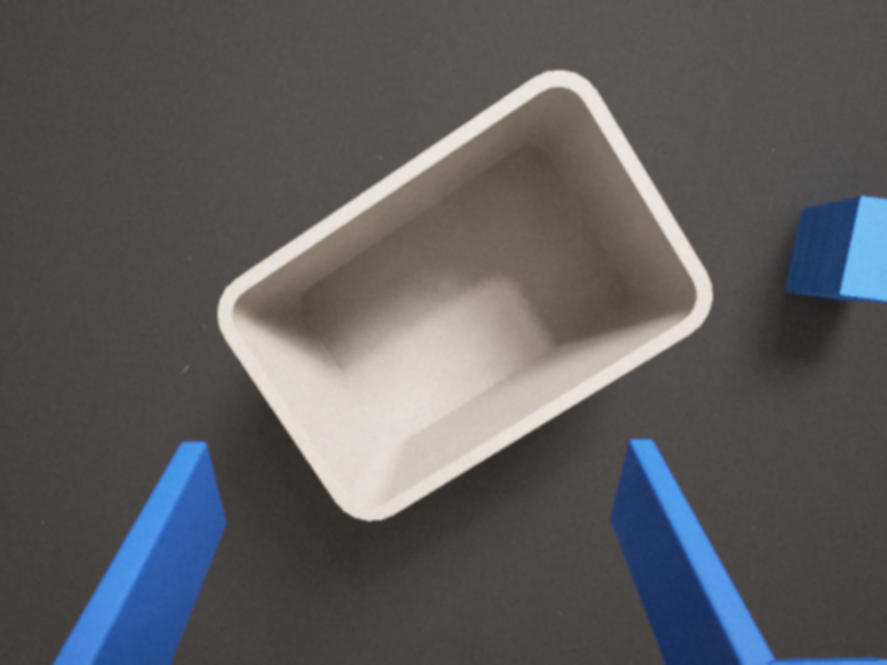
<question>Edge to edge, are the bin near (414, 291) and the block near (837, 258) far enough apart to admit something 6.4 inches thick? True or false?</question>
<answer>False.</answer>
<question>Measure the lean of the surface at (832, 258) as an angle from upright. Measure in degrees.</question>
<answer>0</answer>
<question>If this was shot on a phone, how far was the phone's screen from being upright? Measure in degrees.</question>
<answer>84</answer>
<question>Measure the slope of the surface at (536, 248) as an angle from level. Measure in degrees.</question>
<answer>0</answer>
